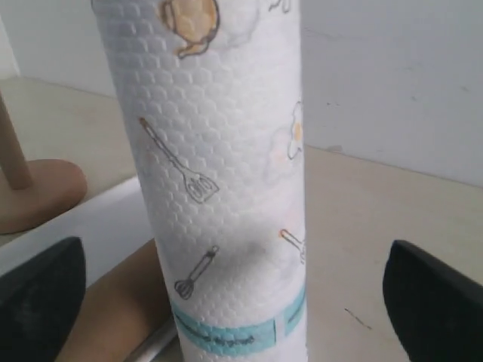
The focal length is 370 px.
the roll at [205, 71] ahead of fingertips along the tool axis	1.0 in.
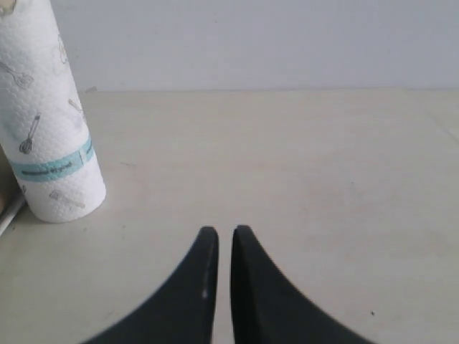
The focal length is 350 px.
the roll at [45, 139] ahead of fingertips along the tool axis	8.5 in.
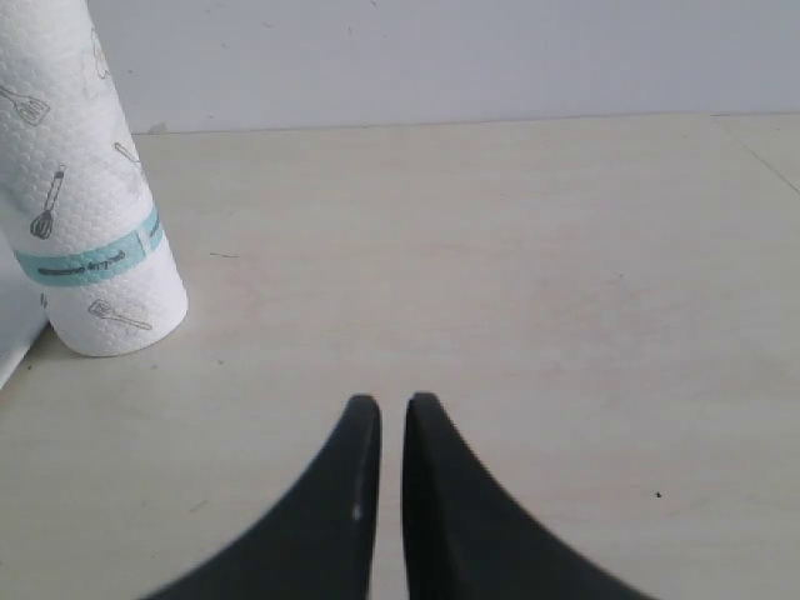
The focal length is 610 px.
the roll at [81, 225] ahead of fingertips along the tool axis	8.7 in.
